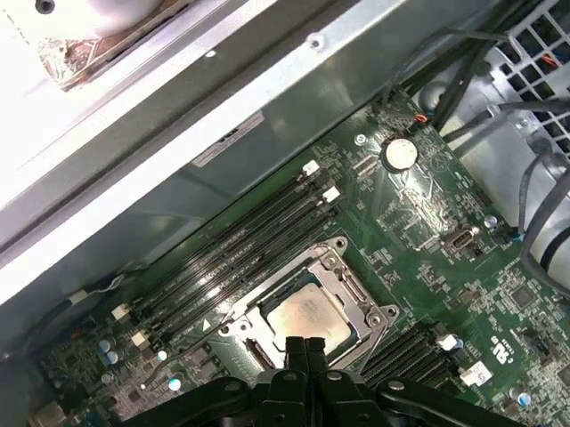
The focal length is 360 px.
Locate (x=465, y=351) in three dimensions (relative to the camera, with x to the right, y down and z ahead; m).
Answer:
(0.119, 0.088, 0.228)

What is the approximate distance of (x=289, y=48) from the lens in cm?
8.5

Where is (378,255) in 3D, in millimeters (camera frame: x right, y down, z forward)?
(62, 25, 231)

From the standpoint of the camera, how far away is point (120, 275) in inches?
8.28

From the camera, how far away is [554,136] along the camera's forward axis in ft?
0.770

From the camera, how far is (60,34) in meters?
0.251

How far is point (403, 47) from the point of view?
0.565 ft

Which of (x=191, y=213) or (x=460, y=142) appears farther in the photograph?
(x=460, y=142)

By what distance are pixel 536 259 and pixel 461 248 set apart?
59 mm

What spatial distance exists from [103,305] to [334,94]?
196mm

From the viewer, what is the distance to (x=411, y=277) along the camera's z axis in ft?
0.755

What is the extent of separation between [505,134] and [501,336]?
0.453 feet

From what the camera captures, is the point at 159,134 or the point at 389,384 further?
the point at 389,384

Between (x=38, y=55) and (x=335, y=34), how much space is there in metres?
0.263

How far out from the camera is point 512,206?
24.3cm

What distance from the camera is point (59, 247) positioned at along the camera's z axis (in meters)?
0.084

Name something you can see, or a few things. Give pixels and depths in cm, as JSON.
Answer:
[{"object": "cpu", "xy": [307, 314], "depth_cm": 22.2}]

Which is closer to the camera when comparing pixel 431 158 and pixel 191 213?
pixel 191 213
